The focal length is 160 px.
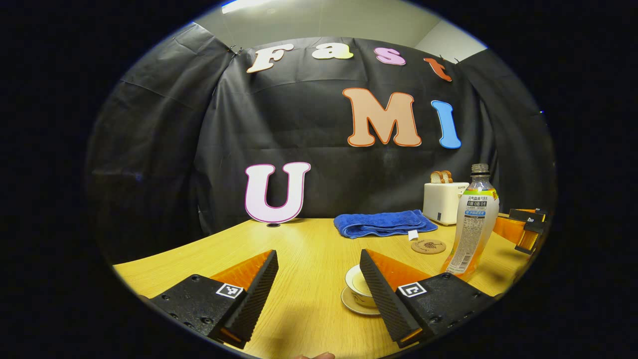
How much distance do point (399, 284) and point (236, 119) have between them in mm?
863

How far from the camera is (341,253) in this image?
0.324 m

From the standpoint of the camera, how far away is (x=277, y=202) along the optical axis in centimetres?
68.8

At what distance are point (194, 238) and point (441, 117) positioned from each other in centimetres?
134.3

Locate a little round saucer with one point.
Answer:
(354, 305)

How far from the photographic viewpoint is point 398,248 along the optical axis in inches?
12.47

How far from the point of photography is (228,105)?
2.057ft

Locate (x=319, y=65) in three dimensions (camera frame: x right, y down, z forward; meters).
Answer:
(0.008, -0.695, 0.627)

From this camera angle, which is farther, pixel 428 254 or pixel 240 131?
pixel 240 131

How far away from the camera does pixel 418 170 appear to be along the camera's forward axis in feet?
1.959

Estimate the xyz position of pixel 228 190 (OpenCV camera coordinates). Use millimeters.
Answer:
(-398, 40, 630)

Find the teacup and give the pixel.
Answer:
(358, 284)

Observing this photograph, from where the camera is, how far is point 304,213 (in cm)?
68.5

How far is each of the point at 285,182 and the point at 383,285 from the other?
643 millimetres

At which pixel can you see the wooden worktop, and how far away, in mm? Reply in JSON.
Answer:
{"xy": [309, 239], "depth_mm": 421}

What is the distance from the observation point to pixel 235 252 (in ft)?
0.977

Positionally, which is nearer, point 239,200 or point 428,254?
point 428,254

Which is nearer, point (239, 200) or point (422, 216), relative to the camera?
point (422, 216)

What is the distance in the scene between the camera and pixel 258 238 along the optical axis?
40.8cm

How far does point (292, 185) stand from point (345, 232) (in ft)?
1.095
